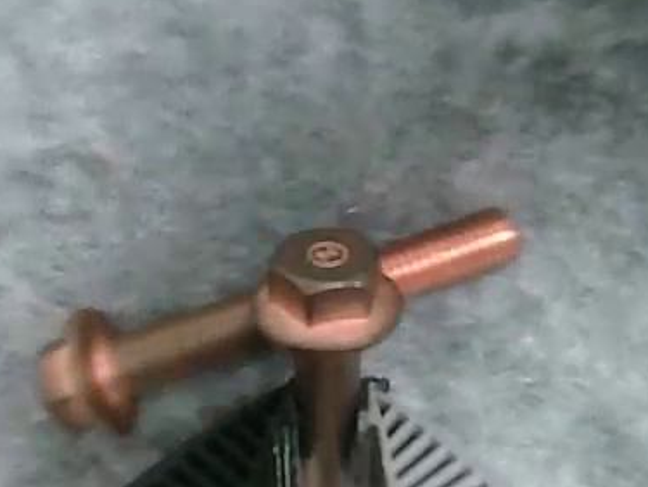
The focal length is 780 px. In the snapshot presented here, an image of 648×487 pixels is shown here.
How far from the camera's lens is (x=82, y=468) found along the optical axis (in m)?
0.143

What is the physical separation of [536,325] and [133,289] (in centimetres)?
6.5

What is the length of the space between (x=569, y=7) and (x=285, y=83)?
40 mm

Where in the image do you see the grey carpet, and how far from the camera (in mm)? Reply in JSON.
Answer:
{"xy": [617, 59], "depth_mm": 107}

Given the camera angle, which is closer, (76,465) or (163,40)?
(163,40)

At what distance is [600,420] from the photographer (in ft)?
0.429

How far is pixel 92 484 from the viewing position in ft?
0.474

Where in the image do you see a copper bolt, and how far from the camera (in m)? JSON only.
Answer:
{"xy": [327, 296], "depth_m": 0.095}

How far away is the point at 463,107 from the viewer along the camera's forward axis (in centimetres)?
11.1

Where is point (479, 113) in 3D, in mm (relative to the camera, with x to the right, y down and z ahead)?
(22, -19, 112)

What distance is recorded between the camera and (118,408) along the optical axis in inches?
4.83

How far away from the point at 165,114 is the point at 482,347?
0.062 metres

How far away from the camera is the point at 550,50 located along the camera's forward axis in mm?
107

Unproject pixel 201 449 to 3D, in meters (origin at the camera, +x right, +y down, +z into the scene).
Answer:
(-0.017, 0.029, 0.110)

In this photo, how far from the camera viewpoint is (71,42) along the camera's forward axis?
11.2 cm

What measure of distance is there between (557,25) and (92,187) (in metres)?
0.072

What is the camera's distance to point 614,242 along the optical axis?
0.118m
